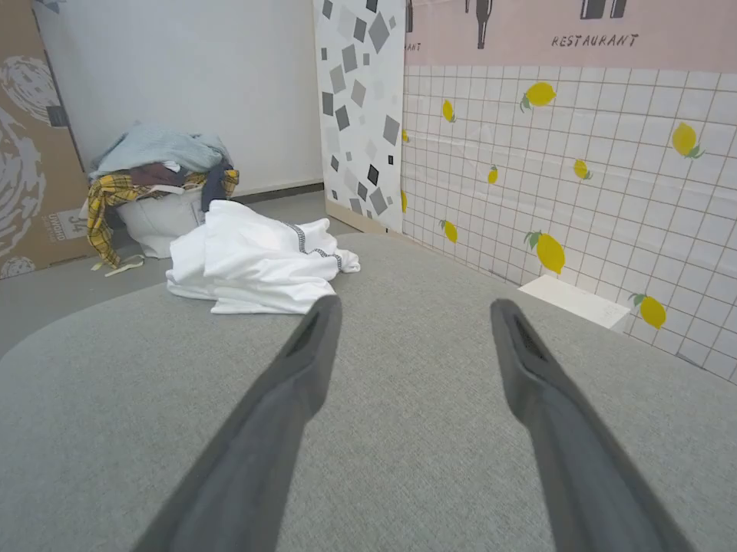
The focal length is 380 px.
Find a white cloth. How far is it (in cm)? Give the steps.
Location: (254, 263)
Opposite edges: (170, 247), (333, 277)
Size in pixels = √((333 - 170)² + (277 - 247)²) = 166 px
Physical size ≈ 17.5 cm
Depth = focal length · physical size / size in pixels = 380 · 17.5 / 166 = 40.1 cm
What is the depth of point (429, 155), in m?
1.168
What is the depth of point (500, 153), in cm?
98.0
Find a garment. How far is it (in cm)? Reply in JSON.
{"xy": [114, 190], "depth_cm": 117.0}
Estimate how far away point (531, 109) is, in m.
0.880
